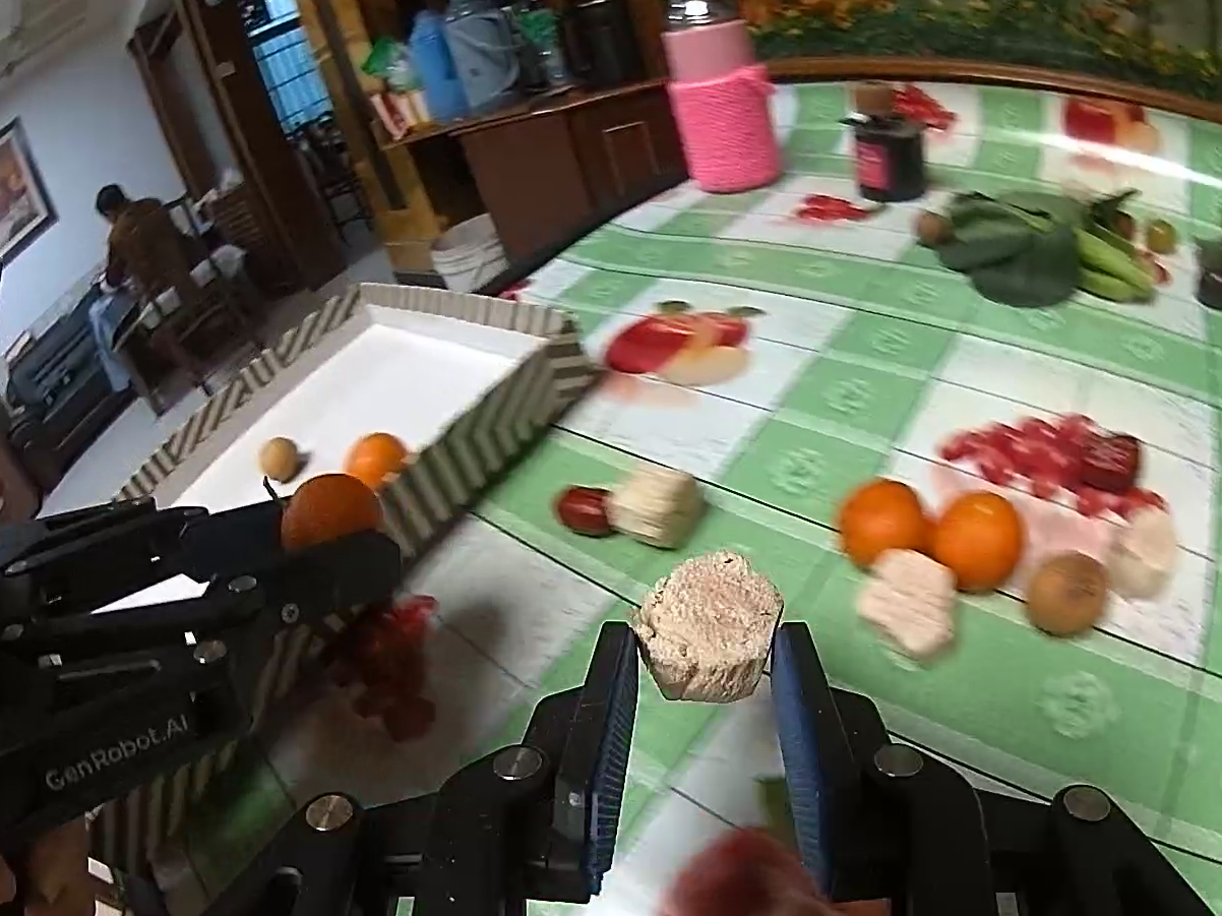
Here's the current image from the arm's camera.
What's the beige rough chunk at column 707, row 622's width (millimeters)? The span of the beige rough chunk at column 707, row 622 from edge to edge is 26 millimeters.
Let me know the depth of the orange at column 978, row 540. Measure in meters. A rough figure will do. From the lens, the orange at column 978, row 540 is about 0.18 meters away.
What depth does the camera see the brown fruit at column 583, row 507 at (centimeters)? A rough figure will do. In this image, the depth of the brown fruit at column 583, row 507 is roughly 24 centimeters.
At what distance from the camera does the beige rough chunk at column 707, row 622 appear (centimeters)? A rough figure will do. The beige rough chunk at column 707, row 622 sits 12 centimeters from the camera.
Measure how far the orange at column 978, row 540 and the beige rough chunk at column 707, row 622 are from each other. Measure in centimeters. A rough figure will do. From the orange at column 978, row 540 to the beige rough chunk at column 707, row 622 it is 10 centimeters.
